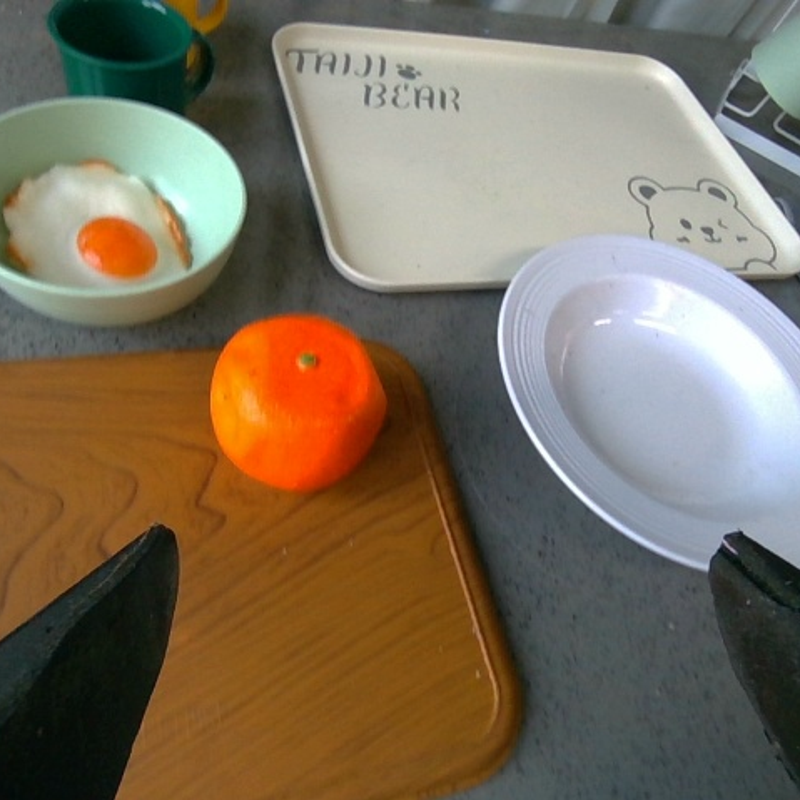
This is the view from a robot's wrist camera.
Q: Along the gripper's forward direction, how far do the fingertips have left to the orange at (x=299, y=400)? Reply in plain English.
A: That'd be 14.2 cm.
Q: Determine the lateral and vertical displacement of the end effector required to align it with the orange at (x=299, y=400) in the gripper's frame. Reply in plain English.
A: Move 3.9 cm to the left and 5.3 cm down.
